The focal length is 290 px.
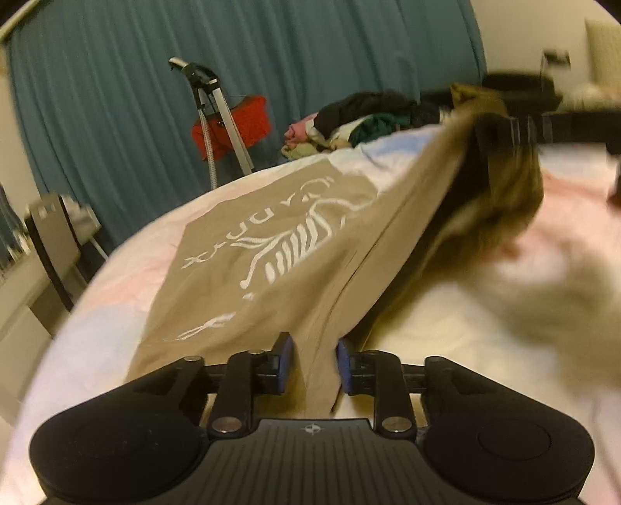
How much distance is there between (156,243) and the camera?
1.573 ft

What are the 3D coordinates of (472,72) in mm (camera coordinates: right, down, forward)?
(1022, -1259, 1302)

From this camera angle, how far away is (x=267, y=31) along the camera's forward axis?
3.671ft

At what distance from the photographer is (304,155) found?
1.242 meters

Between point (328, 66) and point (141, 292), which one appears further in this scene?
point (328, 66)

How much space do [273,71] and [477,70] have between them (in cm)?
128.5

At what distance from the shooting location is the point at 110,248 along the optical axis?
5.023 feet

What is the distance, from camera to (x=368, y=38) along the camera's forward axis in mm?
1162

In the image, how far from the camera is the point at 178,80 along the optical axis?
1.163m

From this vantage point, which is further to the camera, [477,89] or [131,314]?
[477,89]

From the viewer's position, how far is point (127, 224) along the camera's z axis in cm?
148.8

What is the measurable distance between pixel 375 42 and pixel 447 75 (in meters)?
0.499

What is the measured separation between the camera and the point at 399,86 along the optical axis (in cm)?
132.8

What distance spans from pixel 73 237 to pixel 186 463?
5.109 feet

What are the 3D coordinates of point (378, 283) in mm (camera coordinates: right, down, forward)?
(36, 7, 156)

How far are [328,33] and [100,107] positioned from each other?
4.327ft

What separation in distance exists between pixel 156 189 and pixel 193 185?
230 millimetres

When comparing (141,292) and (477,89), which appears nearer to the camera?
(141,292)

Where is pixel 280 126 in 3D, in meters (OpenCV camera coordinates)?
(-0.168, -0.773, 1.411)

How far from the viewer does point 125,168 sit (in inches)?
52.23

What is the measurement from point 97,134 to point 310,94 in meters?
1.234
